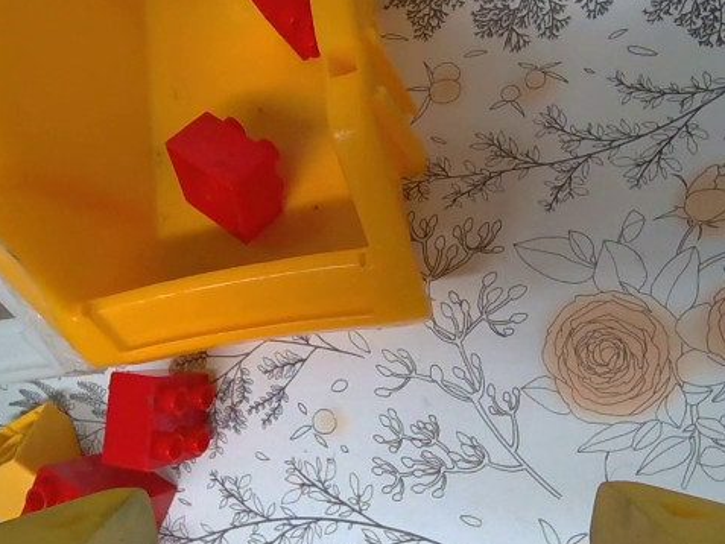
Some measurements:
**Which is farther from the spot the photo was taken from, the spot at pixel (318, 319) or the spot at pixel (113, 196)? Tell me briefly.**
The spot at pixel (113, 196) is further.

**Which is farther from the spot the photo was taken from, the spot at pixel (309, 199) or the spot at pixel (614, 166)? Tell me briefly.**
The spot at pixel (309, 199) is further.

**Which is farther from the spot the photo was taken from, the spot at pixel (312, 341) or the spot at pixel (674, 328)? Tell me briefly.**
The spot at pixel (312, 341) is further.

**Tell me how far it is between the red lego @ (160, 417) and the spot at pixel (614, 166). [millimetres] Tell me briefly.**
I get 170 millimeters.

